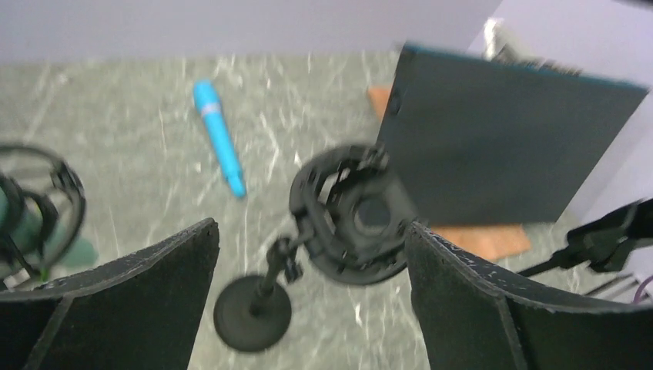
Q1. How far away does point (335,342) sit from the point where this was shot in centimeters?
A1. 49.2cm

Q2. What distance is point (642,227) from the camera at in centimeters?
A2. 30.5cm

Q3. How far from the camera would you say point (375,199) is in centimeters?
A3. 27.6cm

Q4. Roughly how far is point (261,227) from point (327,34) in the actual scene in centimeters?
A4. 48.8cm

Q5. Work out whether point (261,227) or point (327,34) is the more distant one.
A5. point (327,34)

Q6. Please compute the straight-line distance between point (642,227) and point (489,340). Use centimeters.
A6. 34.7cm

